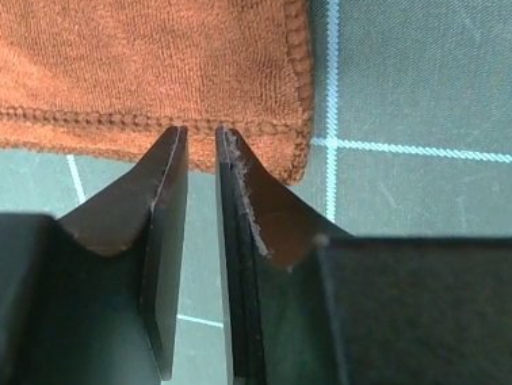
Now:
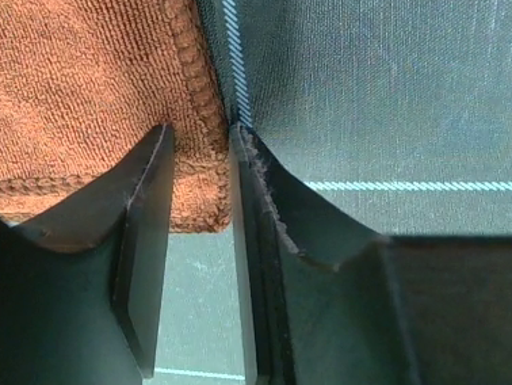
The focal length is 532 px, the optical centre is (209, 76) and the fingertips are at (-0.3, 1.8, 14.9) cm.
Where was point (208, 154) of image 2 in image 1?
[295, 110]
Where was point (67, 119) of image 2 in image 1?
[174, 59]
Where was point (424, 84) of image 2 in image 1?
[505, 56]
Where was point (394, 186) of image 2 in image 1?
[464, 154]
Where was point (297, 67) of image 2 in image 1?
[387, 29]
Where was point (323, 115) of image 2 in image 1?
[405, 78]
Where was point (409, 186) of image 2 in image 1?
[478, 156]
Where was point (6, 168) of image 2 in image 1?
[109, 103]
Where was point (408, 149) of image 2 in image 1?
[482, 119]
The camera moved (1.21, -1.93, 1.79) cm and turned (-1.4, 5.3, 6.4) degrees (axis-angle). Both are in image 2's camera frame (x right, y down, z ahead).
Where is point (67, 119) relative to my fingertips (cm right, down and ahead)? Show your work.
Match in image 1: (174, 59)
Lens distortion: small
With the camera's turn undone = (174, 59) rotated by (1.4, -5.3, -6.4) degrees = (122, 53)
Shift in y = 53 - 119 = -66 px
Pixels from centre = 53 - 76 = -23 px
Depth = (focal length * move down - pixels from centre * move ahead) / shift = (532 * (-1.93) - (-23) * 1.79) / (-66) = (-1026.76 - (-41.17)) / (-66) = -985.59 / (-66) = 14.9 cm
Right of the camera = (x - centre x) * depth / focal length = (67 - 209) * 14.9 / 532 = -4.0 cm
Down from the camera = (y - centre y) * depth / focal length = (119 - 76) * 14.9 / 532 = 1.2 cm
Offset = (right, down, depth) - fingertips = (-4.0, 1.2, 14.9) - (-0.3, 1.8, 14.9) = (-3.7, -0.6, 0.0) cm
Would the fingertips close on that exact spot? maybe
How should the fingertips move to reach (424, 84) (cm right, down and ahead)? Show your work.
Match in image 1: (505, 56)
Lens distortion: small
With the camera's turn undone = (505, 56) rotated by (1.4, -5.3, -6.4) degrees = (440, 15)
Shift in y = 15 - 84 = -69 px
Pixels from centre = 15 - 76 = -61 px
Depth = (focal length * move down - pixels from centre * move ahead) / shift = (532 * (-1.93) - (-61) * 1.79) / (-69) = (-1026.76 - (-109.19)) / (-69) = -917.57 / (-69) = 13.3 cm
Right of the camera = (x - centre x) * depth / focal length = (424 - 209) * 13.3 / 532 = 5.4 cm
Down from the camera = (y - centre y) * depth / focal length = (84 - 76) * 13.3 / 532 = 0.2 cm
Offset = (right, down, depth) - fingertips = (5.4, 0.2, 13.3) - (-0.3, 1.8, 14.9) = (5.7, -1.6, -1.6) cm
Would the fingertips close on that exact spot? no
